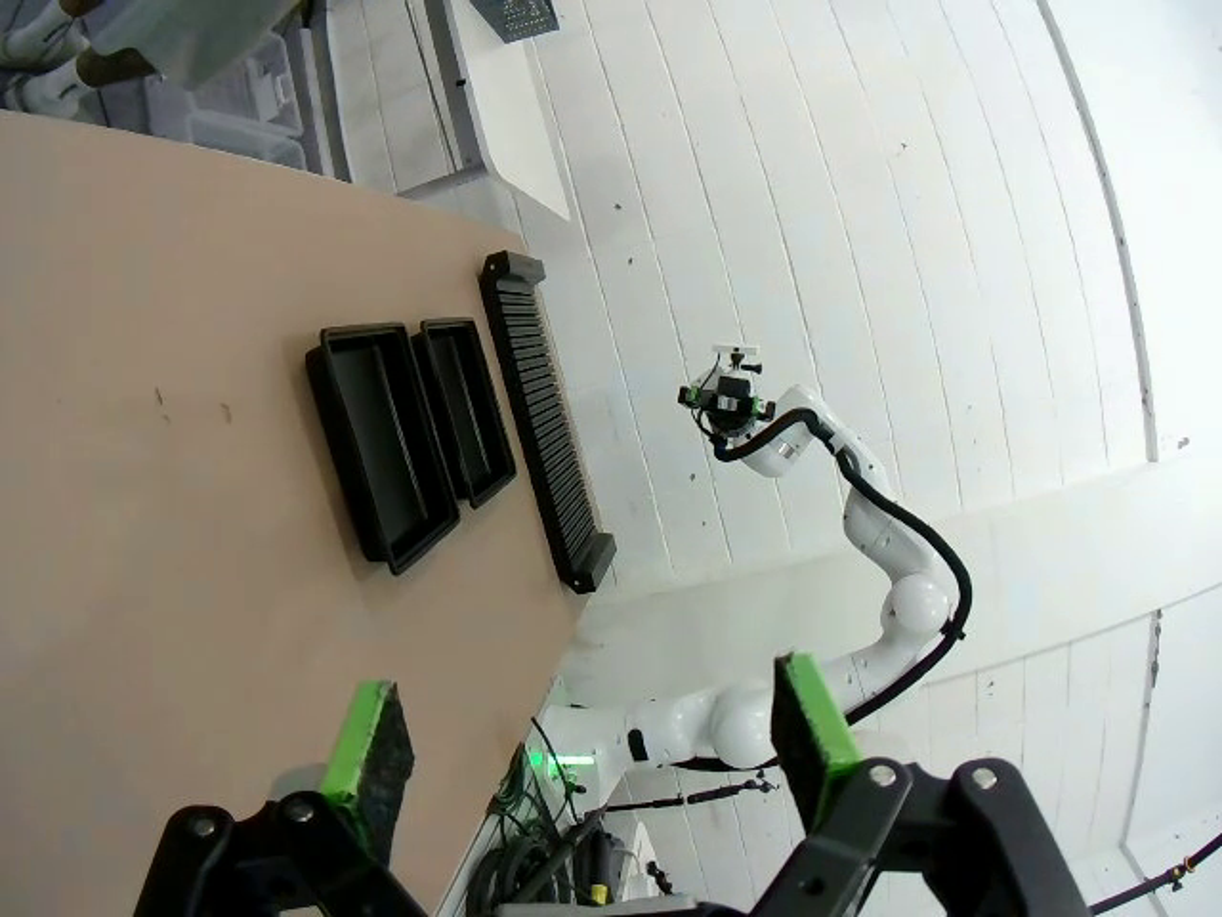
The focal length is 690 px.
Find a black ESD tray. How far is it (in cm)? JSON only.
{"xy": [363, 371], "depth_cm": 55.0}
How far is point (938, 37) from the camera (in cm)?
171.4
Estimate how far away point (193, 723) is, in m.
0.299
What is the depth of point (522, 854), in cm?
86.5
